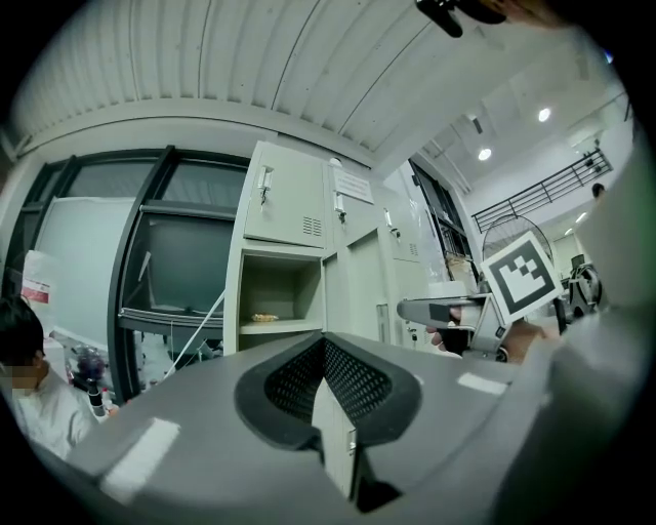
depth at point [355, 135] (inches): 56.3
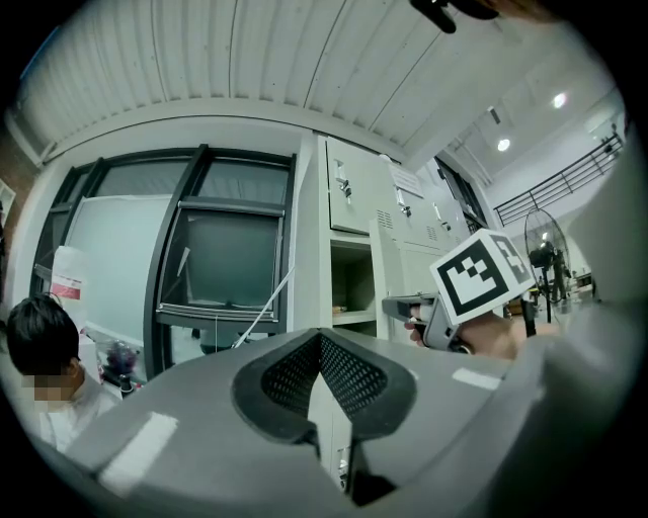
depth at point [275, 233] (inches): 46.3
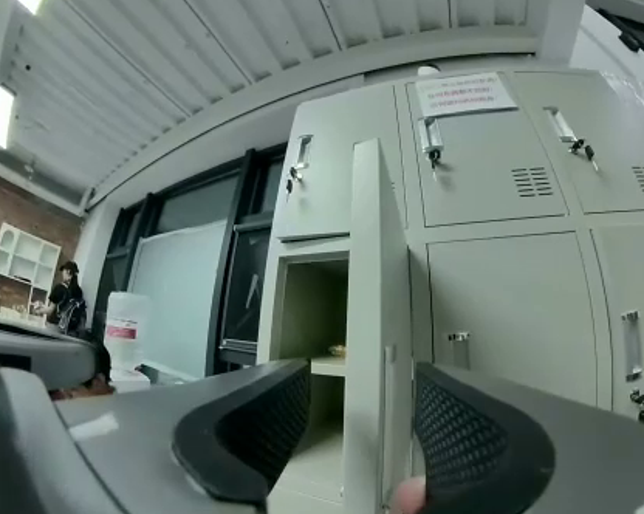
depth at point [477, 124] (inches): 14.9
